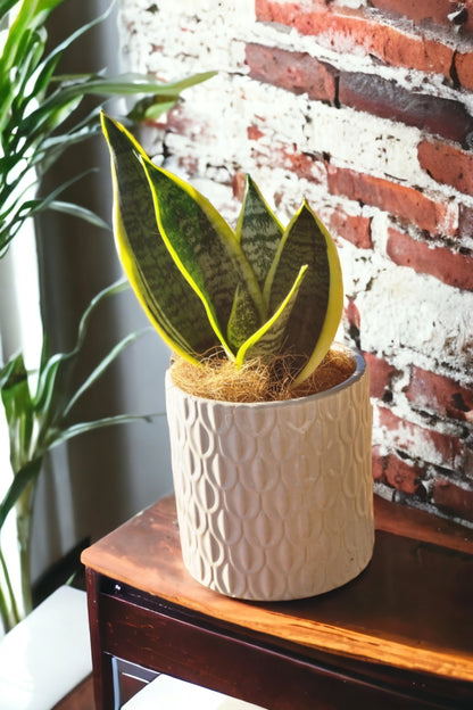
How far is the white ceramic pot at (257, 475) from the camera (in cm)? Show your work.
Edge pixels: (347, 350), (347, 583)
Actual size ≈ 18.3 cm
Size in pixels = 583 − 350 = 233 px
Focal length ≈ 1720 px
Depth = focal length × actual size ÷ size in pixels = 1720 × 18.3 ÷ 233 = 135.1 cm
